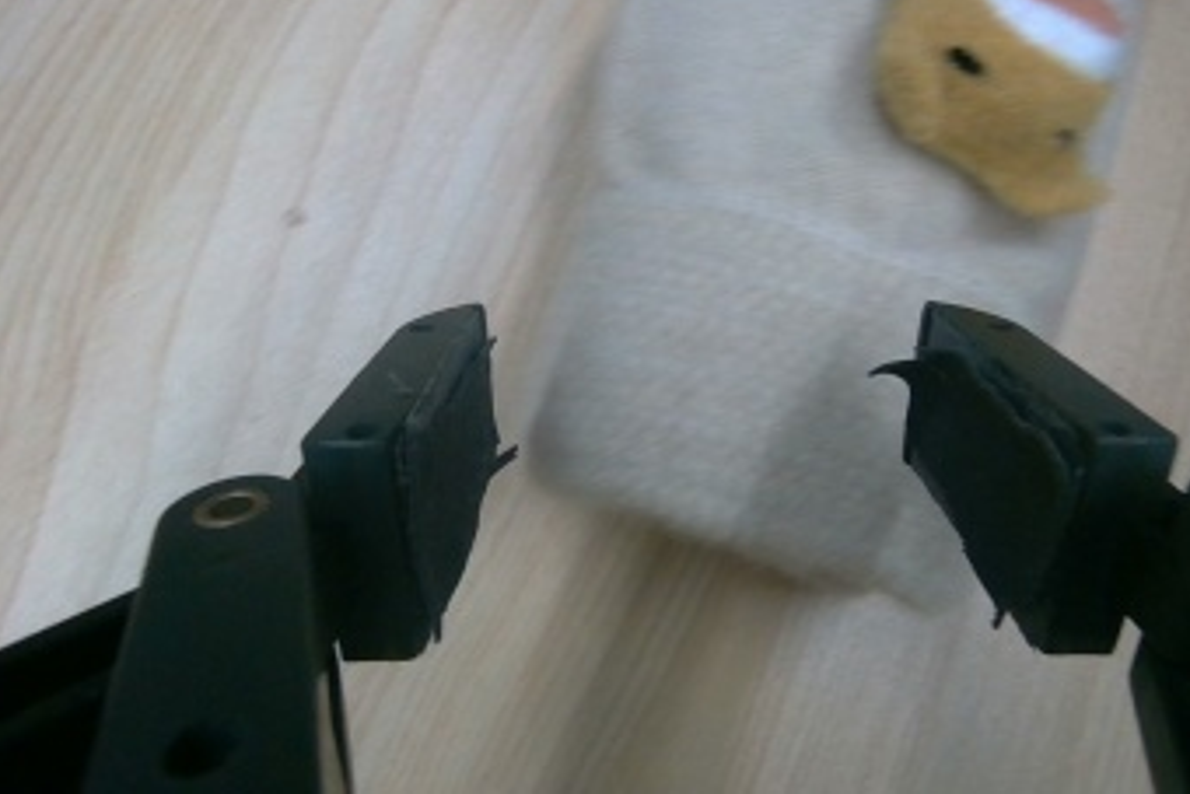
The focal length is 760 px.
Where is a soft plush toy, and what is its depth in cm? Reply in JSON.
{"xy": [1002, 33], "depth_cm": 10.6}
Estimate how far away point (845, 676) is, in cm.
13.7
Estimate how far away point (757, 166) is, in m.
0.128
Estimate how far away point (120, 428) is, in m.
0.138
